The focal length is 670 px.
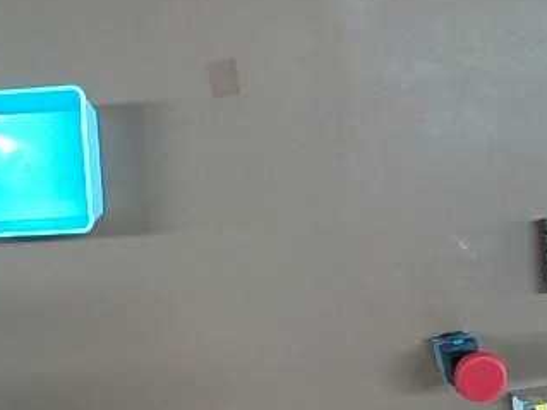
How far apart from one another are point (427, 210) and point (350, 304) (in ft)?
0.336

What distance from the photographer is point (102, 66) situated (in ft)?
1.811

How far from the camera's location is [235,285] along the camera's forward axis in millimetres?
563

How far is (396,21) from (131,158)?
247 mm

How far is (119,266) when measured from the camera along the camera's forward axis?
1.830ft

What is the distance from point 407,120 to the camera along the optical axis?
1.855ft

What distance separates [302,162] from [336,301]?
0.398 ft

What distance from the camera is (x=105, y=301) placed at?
0.558 m

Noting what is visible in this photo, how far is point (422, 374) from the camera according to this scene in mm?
573

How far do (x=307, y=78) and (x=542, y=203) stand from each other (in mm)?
223

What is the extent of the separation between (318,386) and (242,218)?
0.159m

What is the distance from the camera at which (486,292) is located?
0.573m

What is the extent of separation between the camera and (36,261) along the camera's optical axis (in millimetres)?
554

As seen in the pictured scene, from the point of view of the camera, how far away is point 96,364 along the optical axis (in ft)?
1.835

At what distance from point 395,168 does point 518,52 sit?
0.138m

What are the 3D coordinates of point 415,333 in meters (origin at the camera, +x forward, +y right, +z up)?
(0.571, 0.121, -0.110)

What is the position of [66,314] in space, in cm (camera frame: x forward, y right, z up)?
(55.7, -17.9, -9.4)

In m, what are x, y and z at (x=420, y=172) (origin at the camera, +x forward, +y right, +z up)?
(0.567, 0.122, 0.027)
